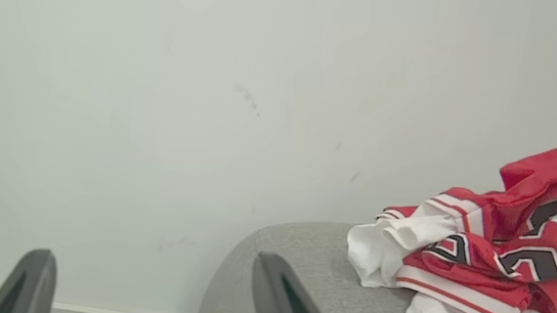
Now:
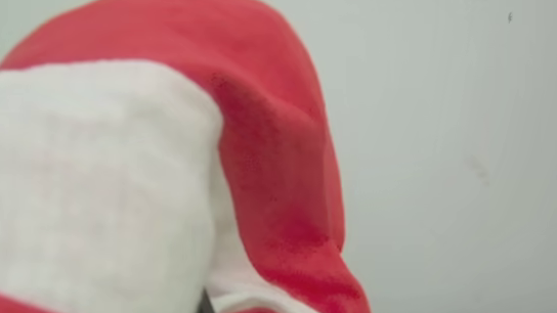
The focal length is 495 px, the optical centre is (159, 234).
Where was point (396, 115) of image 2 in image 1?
[170, 42]
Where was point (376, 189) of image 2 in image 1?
[161, 116]
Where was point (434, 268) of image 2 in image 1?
[218, 186]
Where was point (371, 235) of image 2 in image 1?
[161, 161]
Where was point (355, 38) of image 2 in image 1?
out of view
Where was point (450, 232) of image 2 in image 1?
[227, 151]
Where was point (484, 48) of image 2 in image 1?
out of view
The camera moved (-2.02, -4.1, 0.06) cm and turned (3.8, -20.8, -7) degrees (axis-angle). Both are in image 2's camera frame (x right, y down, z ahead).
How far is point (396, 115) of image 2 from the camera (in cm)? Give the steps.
Match in image 1: (170, 42)
Lens distortion: small
With the camera's turn undone = (170, 42) rotated by (-3.8, 20.8, 7) degrees = (381, 79)
Shift in y = 79 - 115 = -36 px
Pixels from centre = 79 - 234 = -155 px
Depth = (focal length * move down - pixels from centre * move ahead) / shift = (495 * (-4.1) - (-155) * 0.06) / (-36) = (-2029.5 - (-9.3)) / (-36) = -2020.2 / (-36) = 56.1 cm
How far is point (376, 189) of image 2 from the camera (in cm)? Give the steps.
Match in image 1: (161, 116)
Lens distortion: small
With the camera's turn undone = (161, 116) rotated by (-3.8, 20.8, 7) degrees = (361, 156)
Shift in y = 156 - 189 = -33 px
Pixels from centre = 156 - 234 = -78 px
Depth = (focal length * move down - pixels from centre * move ahead) / shift = (495 * (-4.1) - (-78) * 0.06) / (-33) = (-2029.5 - (-4.68)) / (-33) = -2024.82 / (-33) = 61.4 cm
